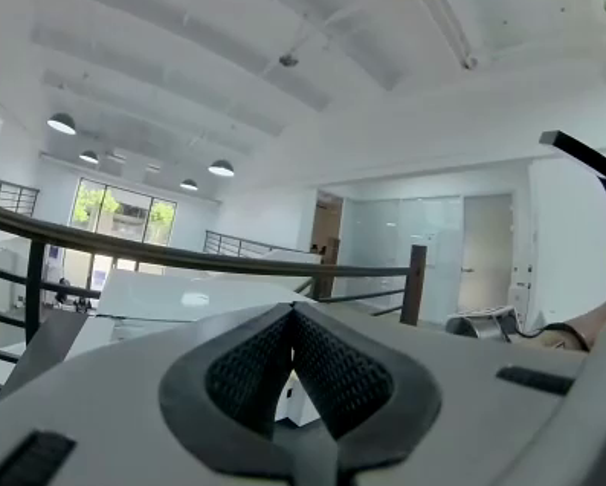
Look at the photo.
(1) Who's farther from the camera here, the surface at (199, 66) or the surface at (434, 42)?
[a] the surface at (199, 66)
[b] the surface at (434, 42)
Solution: [a]
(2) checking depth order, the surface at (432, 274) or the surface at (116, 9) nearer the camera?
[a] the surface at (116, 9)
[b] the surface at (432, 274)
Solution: [a]
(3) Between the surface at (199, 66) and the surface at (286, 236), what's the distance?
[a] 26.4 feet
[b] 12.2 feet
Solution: [b]
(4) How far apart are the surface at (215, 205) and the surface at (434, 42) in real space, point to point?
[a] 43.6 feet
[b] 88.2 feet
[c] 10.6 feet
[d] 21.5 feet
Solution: [d]
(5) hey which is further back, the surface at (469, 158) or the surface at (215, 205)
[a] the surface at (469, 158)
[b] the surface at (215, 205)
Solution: [b]
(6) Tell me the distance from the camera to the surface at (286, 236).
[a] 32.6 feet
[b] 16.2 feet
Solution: [b]
